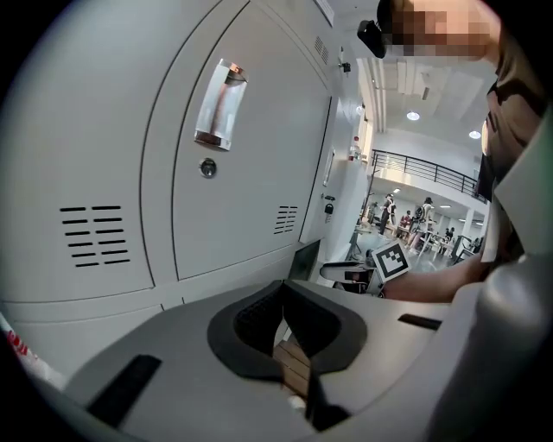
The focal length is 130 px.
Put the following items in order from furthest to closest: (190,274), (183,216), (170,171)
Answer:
(190,274) → (183,216) → (170,171)

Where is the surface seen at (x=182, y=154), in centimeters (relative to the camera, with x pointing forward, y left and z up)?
(10.4, 9.4, 6.3)

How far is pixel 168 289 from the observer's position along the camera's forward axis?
0.408ft

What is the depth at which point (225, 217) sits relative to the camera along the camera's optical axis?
167mm

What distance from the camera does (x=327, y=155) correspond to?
308 mm

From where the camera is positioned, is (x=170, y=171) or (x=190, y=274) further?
(x=190, y=274)

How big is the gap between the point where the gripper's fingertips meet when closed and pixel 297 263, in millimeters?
314

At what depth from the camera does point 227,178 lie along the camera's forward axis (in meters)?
0.152

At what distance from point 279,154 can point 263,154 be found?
0.116 ft

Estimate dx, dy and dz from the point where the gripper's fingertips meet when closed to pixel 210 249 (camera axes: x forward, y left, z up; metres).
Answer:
(0.051, 0.099, 0.013)

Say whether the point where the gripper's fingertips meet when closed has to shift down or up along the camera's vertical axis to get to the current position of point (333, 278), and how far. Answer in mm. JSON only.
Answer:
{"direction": "down", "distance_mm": 82}

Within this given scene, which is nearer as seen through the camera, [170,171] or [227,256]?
[170,171]

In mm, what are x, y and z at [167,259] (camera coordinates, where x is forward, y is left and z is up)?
(119, 127, -47)

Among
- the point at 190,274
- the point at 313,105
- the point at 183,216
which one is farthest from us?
the point at 313,105

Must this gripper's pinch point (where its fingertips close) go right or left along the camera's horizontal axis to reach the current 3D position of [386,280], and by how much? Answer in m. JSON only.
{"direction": "right", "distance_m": 0.195}

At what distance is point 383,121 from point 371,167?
6.441 ft

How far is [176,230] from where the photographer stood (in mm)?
121

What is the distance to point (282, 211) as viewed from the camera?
0.261m

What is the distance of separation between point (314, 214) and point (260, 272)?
206 millimetres

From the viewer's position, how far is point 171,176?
103 mm

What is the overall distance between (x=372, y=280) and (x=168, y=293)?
0.340 metres

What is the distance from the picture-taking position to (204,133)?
0.112 m

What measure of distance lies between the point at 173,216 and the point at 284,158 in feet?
0.622

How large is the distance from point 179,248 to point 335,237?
0.611m

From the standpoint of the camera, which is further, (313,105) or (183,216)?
(313,105)

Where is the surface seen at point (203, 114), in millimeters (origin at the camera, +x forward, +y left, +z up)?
(102, 78, 108)

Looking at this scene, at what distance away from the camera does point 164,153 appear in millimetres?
91
